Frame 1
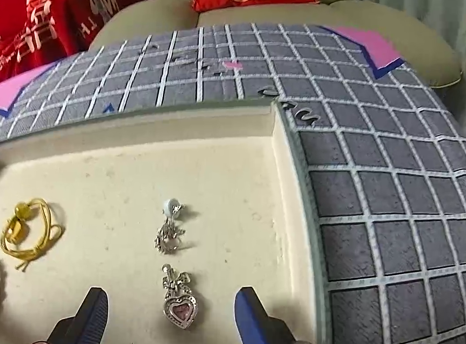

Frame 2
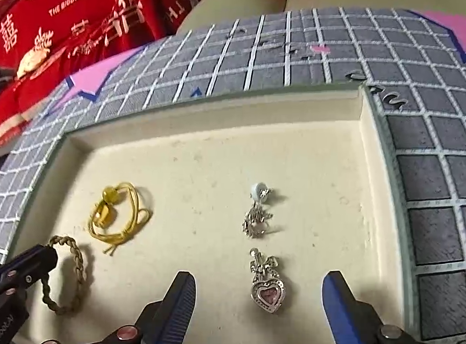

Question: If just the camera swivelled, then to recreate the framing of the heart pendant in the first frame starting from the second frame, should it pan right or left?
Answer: Right

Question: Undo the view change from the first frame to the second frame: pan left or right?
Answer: Right

